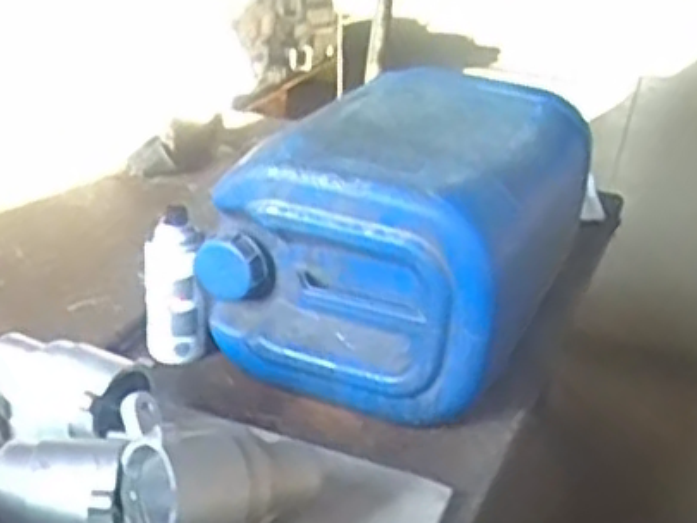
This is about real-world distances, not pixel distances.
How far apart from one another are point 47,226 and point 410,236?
58.7 cm

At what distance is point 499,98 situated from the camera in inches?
43.54

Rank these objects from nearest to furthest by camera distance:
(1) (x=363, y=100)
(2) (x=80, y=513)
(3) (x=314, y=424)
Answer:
(2) (x=80, y=513) → (3) (x=314, y=424) → (1) (x=363, y=100)

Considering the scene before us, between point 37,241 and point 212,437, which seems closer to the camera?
point 212,437

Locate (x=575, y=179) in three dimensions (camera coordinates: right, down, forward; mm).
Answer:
(286, -103, 1248)

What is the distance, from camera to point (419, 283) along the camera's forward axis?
0.857m

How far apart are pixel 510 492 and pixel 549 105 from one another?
0.619 meters

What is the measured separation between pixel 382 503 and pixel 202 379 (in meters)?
0.258

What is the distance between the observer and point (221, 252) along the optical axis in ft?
3.045

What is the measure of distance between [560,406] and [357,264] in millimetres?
692

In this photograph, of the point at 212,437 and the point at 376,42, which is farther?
the point at 376,42

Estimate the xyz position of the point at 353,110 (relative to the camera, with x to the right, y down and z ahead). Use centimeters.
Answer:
(0.6, -16.2, 106.3)

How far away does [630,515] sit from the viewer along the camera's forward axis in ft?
4.847

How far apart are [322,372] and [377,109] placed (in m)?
0.315

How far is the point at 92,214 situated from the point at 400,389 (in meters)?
0.579

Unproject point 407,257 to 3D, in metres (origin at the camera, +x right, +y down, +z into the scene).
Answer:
(0.050, -0.004, 0.846)

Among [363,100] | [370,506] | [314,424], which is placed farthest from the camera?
[363,100]

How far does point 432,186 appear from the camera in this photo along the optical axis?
2.801 ft

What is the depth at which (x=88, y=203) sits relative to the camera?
1296 millimetres

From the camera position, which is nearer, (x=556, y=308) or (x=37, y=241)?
(x=37, y=241)

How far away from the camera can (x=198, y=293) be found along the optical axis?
96.6 centimetres

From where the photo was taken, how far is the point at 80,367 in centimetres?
77.5

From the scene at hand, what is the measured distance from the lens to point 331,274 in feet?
3.019
